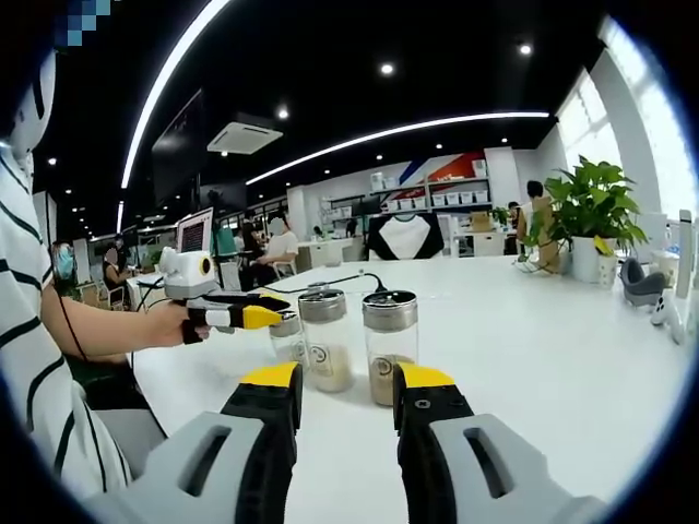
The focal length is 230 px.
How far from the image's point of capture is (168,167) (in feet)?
2.46

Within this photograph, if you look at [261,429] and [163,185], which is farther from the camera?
[163,185]

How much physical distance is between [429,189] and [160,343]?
5.27 metres

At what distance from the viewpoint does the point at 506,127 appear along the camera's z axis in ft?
10.66

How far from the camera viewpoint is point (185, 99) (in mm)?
1618

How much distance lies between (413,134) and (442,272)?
14.585 feet

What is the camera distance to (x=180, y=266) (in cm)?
25.2

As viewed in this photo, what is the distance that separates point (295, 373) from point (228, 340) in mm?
408

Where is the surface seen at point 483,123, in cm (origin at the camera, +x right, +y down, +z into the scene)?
(267.9, -271.6, 334.1)

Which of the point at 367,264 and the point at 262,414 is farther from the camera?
the point at 367,264

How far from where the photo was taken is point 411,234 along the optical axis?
1.38 metres

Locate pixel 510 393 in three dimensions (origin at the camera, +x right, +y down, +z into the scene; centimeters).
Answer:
(18.1, 14.6, 17.5)

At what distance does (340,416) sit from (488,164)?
211.22 inches

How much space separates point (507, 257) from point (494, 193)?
411.5 cm

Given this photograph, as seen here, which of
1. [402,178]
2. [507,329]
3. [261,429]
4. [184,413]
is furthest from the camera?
[402,178]

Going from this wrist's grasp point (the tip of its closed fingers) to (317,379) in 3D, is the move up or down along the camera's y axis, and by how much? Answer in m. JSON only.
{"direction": "down", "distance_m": 0.088}

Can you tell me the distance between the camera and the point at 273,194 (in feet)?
18.44

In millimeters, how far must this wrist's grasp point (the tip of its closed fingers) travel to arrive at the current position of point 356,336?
282

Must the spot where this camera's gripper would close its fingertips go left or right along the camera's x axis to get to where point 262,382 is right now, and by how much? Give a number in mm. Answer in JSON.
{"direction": "left", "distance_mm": 47}

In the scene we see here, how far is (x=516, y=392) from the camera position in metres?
0.17

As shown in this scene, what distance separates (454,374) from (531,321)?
21.3 centimetres

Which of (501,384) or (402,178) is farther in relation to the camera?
(402,178)

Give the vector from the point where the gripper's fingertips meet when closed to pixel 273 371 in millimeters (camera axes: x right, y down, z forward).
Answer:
(-45, -5, -34)

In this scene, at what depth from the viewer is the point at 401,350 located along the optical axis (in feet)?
0.66

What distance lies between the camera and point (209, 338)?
0.43m

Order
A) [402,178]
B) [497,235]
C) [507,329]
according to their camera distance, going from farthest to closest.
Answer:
1. [402,178]
2. [497,235]
3. [507,329]

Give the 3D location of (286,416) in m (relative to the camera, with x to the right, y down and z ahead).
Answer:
(-0.021, 0.054, 0.065)
